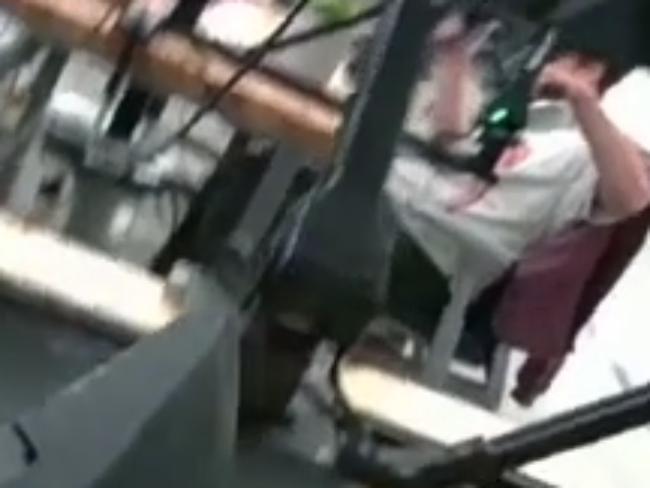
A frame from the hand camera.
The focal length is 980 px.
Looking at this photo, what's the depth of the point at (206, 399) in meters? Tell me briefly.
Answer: The point at (206, 399) sits about 0.090 meters away.
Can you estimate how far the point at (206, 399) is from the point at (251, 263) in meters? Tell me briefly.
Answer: About 0.641 meters.
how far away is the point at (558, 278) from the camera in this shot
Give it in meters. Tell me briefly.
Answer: About 2.435 meters.
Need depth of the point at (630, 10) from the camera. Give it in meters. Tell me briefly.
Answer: Estimated at 0.353 meters.
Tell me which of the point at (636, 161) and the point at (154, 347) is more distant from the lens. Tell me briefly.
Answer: Farther: the point at (636, 161)
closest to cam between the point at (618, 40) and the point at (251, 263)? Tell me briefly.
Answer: Should be the point at (618, 40).
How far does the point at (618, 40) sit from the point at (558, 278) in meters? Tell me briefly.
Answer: ~2.142 meters
